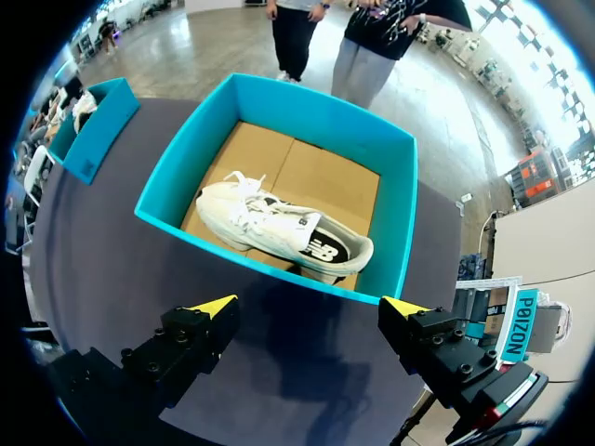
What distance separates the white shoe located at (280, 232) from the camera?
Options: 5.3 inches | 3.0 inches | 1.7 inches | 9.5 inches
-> 9.5 inches
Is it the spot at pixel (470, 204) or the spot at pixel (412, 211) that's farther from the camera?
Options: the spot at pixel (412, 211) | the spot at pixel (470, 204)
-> the spot at pixel (470, 204)
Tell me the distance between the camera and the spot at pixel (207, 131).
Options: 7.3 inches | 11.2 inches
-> 11.2 inches
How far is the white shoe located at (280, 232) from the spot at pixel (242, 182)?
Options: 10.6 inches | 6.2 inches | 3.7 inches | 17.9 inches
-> 3.7 inches
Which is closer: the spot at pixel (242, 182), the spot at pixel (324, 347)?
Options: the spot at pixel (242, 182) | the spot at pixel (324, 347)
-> the spot at pixel (242, 182)
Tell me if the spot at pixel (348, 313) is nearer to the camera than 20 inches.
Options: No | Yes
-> Yes
